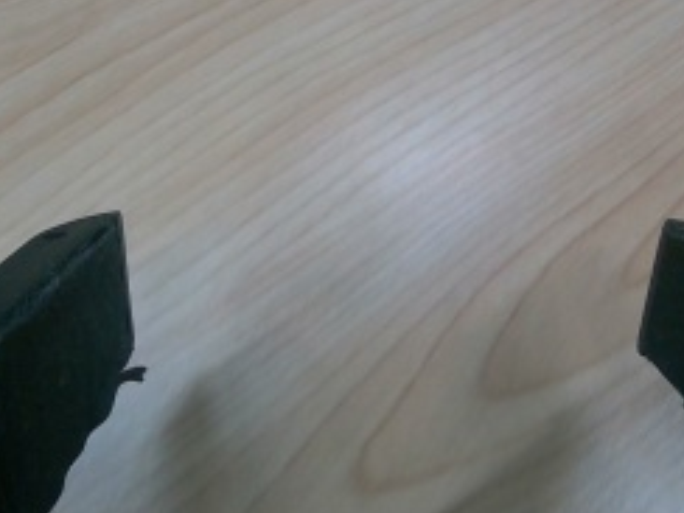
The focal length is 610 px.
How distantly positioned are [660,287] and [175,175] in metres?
0.100

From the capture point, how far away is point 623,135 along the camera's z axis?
0.475ft

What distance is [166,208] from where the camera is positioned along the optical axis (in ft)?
0.436

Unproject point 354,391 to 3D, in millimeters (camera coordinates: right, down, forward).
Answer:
(2, 25, 114)

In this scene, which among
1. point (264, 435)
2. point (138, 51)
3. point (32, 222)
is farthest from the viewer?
point (138, 51)

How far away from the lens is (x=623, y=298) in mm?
124

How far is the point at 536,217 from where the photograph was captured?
0.437 ft

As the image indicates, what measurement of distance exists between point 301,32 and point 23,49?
74 millimetres

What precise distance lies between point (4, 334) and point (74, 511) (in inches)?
2.15

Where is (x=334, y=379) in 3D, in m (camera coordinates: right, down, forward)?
(-0.001, 0.023, 0.115)

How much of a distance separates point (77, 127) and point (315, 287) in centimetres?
7.2

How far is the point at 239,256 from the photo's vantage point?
128mm

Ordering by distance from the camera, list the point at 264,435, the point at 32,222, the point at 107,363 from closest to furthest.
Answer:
1. the point at 107,363
2. the point at 264,435
3. the point at 32,222

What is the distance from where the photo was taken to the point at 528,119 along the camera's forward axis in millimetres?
147

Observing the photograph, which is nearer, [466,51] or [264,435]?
[264,435]

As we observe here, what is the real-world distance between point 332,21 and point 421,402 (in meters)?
0.105

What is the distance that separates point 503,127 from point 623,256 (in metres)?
0.041

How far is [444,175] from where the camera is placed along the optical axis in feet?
0.454

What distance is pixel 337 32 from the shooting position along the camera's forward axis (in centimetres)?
16.0

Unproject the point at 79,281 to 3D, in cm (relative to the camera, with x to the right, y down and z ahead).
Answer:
(-3.4, 0.3, 7.9)

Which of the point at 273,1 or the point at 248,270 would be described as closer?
the point at 248,270

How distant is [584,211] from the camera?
134 millimetres

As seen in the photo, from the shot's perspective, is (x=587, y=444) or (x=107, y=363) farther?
(x=587, y=444)
